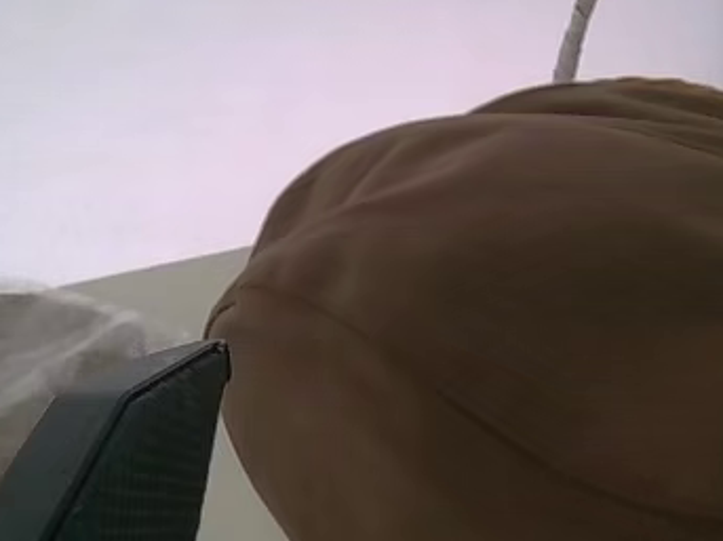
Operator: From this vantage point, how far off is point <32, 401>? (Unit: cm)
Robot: 43.7
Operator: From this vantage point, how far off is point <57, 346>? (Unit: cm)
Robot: 49.1
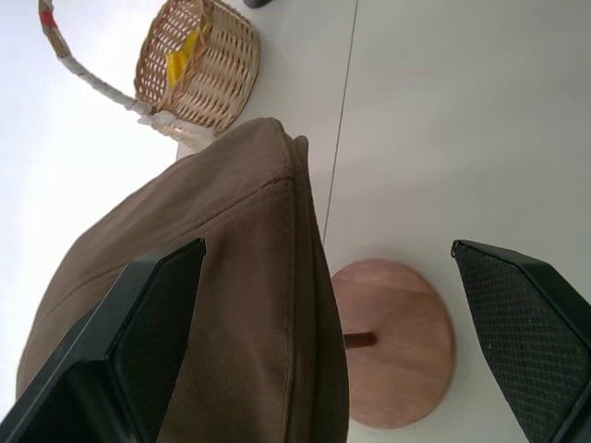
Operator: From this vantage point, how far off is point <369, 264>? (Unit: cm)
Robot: 32.4
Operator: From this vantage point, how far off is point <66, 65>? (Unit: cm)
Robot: 42.4
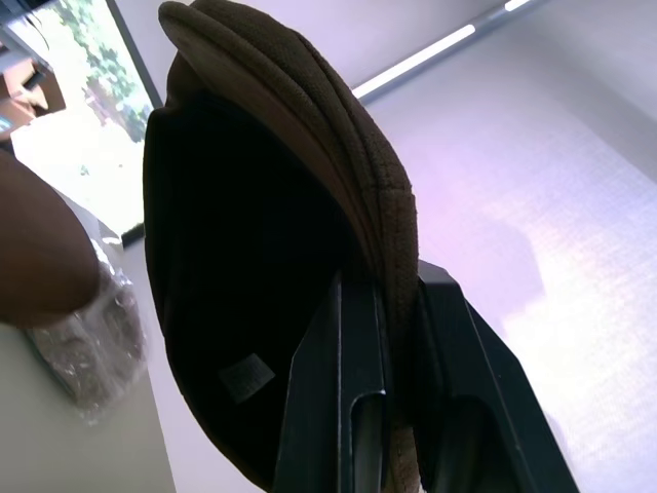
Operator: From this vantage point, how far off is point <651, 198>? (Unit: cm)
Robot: 71.0
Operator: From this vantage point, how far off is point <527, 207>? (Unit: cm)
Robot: 78.3
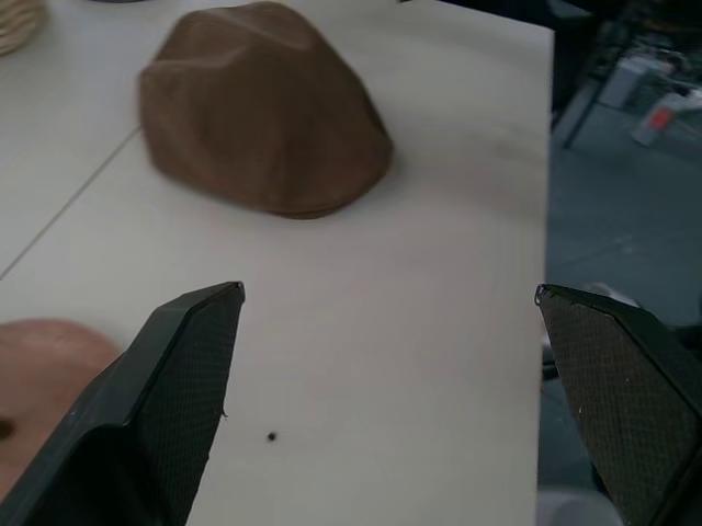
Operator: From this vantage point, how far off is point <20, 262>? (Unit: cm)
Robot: 30.6
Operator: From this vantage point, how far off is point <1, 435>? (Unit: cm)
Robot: 23.2
